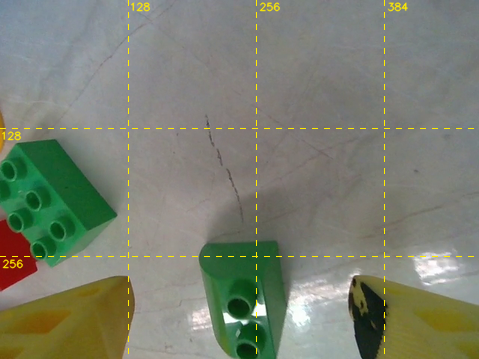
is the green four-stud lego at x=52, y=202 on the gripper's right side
Nope.
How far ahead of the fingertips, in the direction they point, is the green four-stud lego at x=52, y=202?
3.7 cm.
